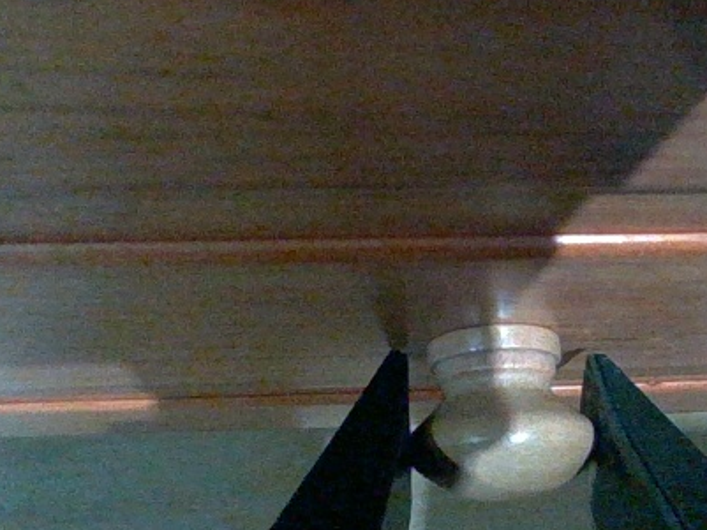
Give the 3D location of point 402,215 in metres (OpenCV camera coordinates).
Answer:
(0.005, -0.005, 0.067)

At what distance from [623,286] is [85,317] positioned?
0.06 meters

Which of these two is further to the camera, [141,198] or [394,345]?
[394,345]

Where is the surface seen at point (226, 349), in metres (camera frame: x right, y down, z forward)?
(-0.017, 0.011, 0.099)

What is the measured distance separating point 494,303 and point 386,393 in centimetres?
1.7

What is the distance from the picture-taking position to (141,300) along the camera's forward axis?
0.08 meters

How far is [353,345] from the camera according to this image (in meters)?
0.10

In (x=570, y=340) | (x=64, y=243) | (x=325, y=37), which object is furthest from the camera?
(x=570, y=340)

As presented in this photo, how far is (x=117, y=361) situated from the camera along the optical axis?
104 mm

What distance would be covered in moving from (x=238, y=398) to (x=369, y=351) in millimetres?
37

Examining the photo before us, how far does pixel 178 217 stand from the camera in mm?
67

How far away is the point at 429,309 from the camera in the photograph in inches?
3.37

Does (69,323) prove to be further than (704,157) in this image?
Yes

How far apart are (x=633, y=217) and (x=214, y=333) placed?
0.05 metres

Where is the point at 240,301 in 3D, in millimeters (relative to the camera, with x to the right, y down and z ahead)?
(-13, 4, 82)

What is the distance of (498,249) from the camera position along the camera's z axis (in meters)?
0.07

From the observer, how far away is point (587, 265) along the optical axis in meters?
0.07

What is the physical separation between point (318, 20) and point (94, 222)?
32mm

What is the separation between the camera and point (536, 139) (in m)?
0.06

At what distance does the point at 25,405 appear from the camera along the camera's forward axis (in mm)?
126

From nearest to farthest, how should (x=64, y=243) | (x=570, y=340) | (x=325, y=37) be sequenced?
(x=325, y=37)
(x=64, y=243)
(x=570, y=340)

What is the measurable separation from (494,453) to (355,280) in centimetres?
2.7

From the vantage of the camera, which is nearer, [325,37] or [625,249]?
[325,37]
